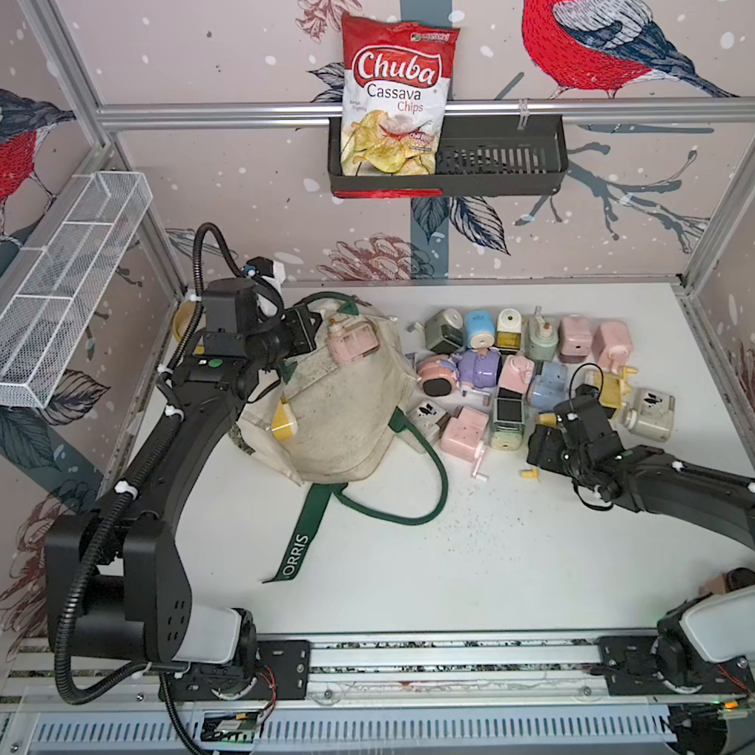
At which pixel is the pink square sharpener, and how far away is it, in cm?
(614, 341), 103.5 cm
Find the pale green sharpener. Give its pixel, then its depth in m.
(542, 345), 1.047 m
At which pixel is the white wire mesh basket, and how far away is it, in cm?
(12, 367), 70.2 cm
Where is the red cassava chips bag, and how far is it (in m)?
(394, 110), 0.863 m
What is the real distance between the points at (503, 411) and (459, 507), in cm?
18.4
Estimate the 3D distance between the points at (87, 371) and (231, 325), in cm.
48.1
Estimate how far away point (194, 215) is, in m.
1.142
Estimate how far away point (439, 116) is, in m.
0.879
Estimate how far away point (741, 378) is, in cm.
110.5
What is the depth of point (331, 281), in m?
1.272
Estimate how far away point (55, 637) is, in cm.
42.8
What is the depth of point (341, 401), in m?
1.028
